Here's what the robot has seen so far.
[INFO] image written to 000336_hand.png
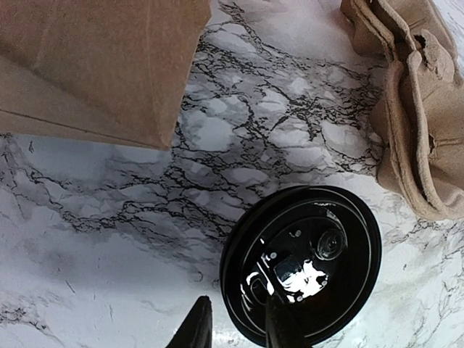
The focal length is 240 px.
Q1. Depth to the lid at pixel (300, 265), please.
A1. Roughly 12.4 cm.

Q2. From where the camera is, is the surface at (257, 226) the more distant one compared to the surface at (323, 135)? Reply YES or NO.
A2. NO.

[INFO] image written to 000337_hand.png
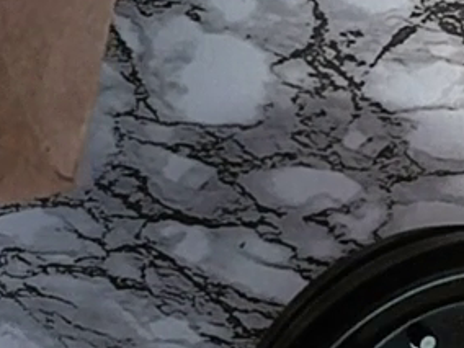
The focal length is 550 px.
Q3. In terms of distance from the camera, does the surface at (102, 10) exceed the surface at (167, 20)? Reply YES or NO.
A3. NO.

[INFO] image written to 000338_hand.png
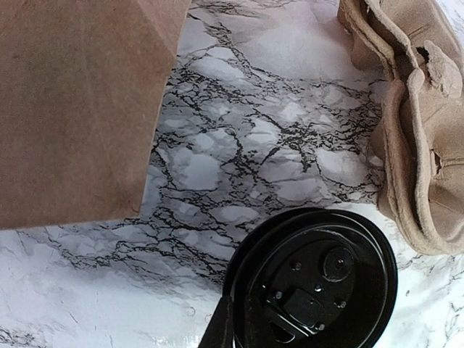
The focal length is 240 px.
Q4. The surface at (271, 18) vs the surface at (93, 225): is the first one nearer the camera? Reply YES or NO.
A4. NO.

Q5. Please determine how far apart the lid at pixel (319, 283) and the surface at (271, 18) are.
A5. Roughly 18.0 cm.

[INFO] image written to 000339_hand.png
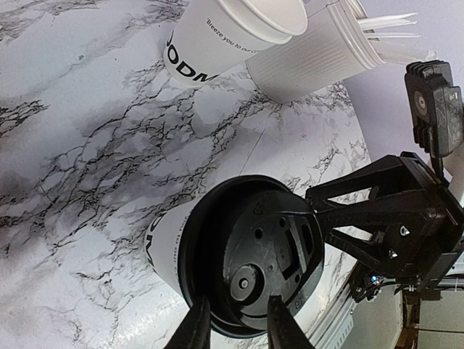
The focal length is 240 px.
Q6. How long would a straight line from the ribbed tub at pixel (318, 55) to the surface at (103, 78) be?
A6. Roughly 21.9 cm.

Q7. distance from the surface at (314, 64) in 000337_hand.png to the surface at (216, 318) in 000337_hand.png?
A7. Roughly 6.2 cm.

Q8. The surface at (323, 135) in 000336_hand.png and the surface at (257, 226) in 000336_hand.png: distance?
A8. Roughly 8.4 cm.

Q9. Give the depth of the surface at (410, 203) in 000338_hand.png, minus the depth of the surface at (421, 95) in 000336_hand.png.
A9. -3.6 cm.

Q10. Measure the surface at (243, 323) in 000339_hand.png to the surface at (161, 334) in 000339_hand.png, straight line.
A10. Roughly 13.6 cm.

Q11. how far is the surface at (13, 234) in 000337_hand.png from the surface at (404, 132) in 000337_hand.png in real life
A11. Roughly 9.4 cm.

